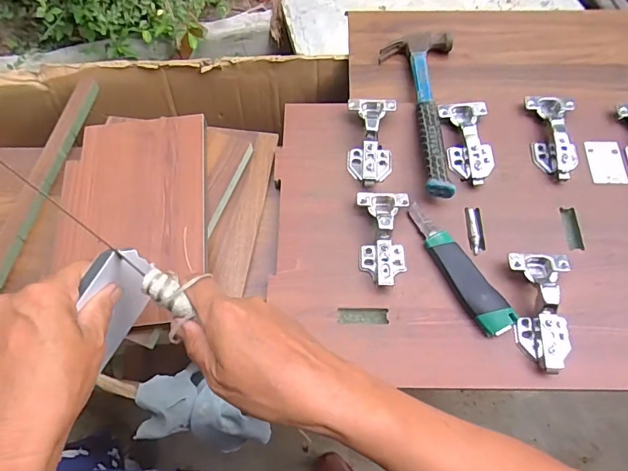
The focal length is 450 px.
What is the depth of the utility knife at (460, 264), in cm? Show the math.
Edges: (407, 210), (508, 330)
True span parallel to the image plane ≈ 16.9 cm
Span in pixels = √((508 − 407)² + (330 − 210)²) = 157 px
Distance = focal length × true span / span in pixels = 450 × 16.9 / 157 = 48.4 cm
